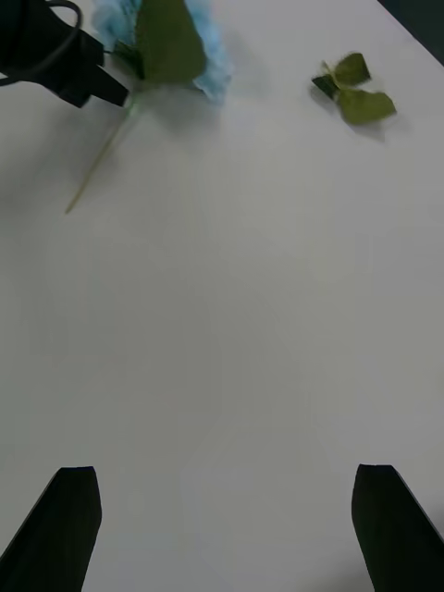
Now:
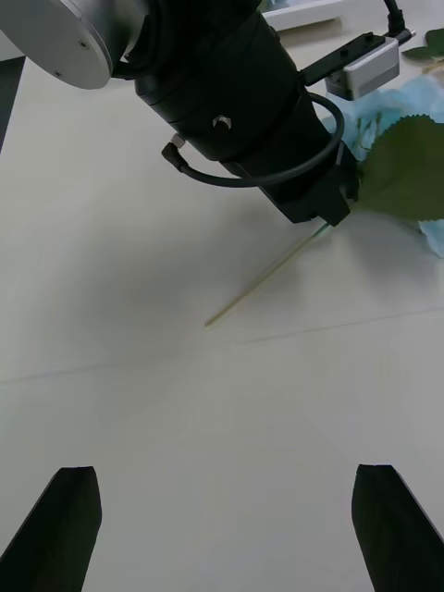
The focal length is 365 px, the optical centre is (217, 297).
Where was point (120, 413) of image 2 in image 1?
[22, 293]
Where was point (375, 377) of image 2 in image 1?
[188, 203]
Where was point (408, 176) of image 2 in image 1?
[167, 46]
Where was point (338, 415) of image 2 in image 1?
[169, 236]
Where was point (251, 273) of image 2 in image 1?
[88, 163]
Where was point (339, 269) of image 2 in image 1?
[150, 138]
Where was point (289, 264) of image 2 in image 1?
[114, 146]
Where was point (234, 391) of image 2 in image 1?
[97, 248]
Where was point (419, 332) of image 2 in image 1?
[212, 162]
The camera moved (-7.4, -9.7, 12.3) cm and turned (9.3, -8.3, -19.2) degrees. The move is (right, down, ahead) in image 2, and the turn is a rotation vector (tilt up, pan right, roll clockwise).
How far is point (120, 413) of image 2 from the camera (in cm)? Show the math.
Same point in image 1: (22, 293)
Lens distortion: small
Without the rotation = (22, 293) rotated by (-9.3, 8.3, 19.2) degrees = (87, 298)
Disparity in y = 298 - 413 = -115 px
Pixels from centre = 298 - 297 = 1 px
Depth = (focal length × move down - pixels from centre × move ahead) / disparity = (365 × (-9.7) - 1 × 12.3) / (-115) = (-3540.5 - 12.3) / (-115) = -3552.8 / (-115) = 30.9 cm
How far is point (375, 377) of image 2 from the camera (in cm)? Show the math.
Same point in image 1: (188, 203)
Lens distortion: small
Without the rotation = (188, 203) rotated by (-9.3, 8.3, 19.2) degrees = (262, 267)
Disparity in x = 262 - 375 = -113 px
Pixels from centre = 262 - 217 = 45 px
Depth = (focal length × move right - pixels from centre × move ahead) / disparity = (365 × (-7.4) - 45 × 12.3) / (-113) = (-2701 - 553.5) / (-113) = -3254.5 / (-113) = 28.8 cm
